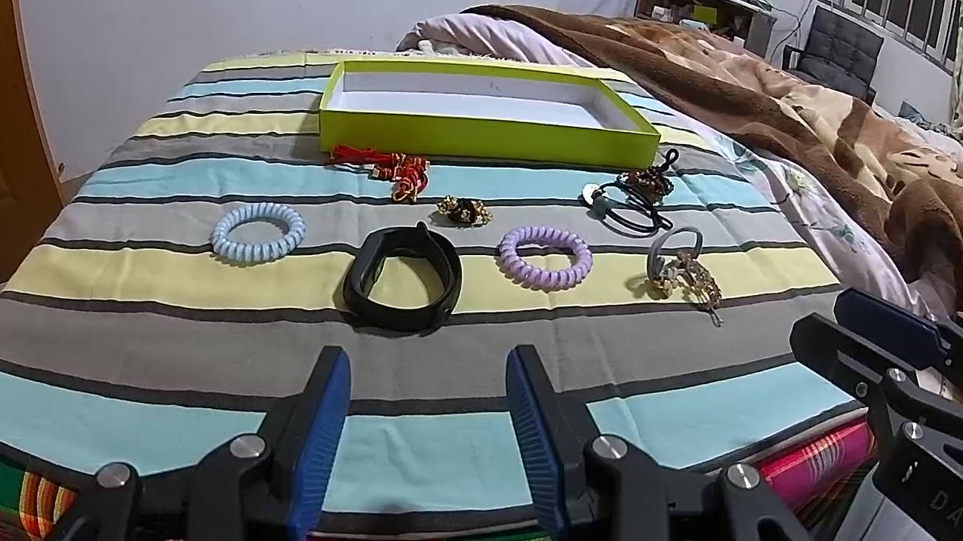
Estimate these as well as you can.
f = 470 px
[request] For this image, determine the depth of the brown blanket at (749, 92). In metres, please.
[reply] The brown blanket at (749, 92) sits about 0.700 m away.
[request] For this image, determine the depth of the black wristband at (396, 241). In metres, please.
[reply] The black wristband at (396, 241) sits about 0.251 m away.
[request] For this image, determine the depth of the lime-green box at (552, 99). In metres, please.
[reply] The lime-green box at (552, 99) sits about 0.473 m away.
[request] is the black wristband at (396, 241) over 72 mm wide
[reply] no
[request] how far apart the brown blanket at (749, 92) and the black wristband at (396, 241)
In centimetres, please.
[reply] My estimate is 82.9 cm.
